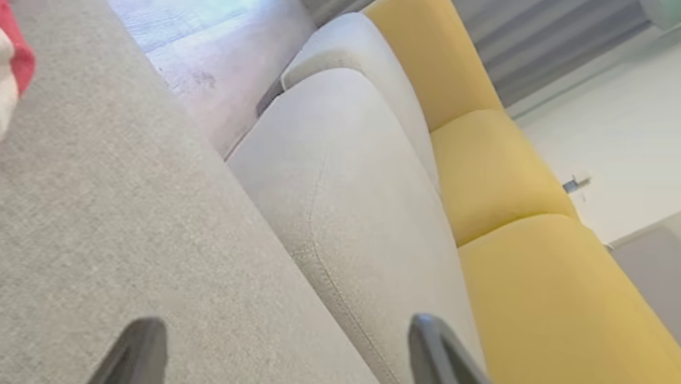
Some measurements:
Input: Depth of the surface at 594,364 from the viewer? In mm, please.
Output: 1094 millimeters
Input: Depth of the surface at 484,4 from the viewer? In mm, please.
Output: 3619 millimeters
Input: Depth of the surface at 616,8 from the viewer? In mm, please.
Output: 3610 millimeters
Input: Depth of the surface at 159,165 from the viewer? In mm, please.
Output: 318 millimeters
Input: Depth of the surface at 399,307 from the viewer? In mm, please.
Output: 732 millimeters
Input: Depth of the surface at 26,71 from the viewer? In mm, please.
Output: 199 millimeters
